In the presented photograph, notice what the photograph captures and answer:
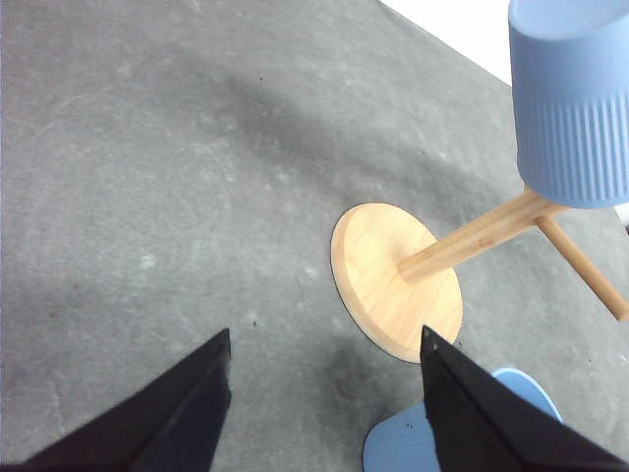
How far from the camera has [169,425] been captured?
83mm

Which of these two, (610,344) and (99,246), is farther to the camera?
(610,344)

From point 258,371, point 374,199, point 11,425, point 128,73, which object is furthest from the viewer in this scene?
point 374,199

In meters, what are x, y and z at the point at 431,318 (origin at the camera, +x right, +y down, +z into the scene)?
(0.093, 0.074, 0.398)

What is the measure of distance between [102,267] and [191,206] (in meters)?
0.076

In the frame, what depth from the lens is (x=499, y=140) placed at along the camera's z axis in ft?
2.355

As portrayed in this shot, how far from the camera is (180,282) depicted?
286mm

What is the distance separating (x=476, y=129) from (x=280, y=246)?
45.6 centimetres

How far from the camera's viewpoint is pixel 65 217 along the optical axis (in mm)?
262

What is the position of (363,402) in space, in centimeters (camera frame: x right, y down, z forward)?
(2.6, 12.3, 32.8)

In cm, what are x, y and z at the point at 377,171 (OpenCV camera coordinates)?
(5.4, -6.8, 47.6)

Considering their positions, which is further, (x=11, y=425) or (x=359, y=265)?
(x=359, y=265)

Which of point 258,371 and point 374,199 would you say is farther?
point 374,199

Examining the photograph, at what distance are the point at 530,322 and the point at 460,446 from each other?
18.63 inches

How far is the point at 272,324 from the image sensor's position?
313 millimetres

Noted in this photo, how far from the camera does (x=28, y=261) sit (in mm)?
240

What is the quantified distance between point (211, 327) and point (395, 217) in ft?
0.720

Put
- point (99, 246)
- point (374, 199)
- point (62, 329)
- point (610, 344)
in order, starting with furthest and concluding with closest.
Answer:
point (610, 344) → point (374, 199) → point (99, 246) → point (62, 329)

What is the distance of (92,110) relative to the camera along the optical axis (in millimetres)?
305

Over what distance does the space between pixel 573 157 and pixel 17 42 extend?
34.6 centimetres

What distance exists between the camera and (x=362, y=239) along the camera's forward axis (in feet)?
1.288

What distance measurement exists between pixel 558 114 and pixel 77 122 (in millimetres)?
285

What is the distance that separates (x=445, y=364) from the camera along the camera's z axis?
4.10 inches
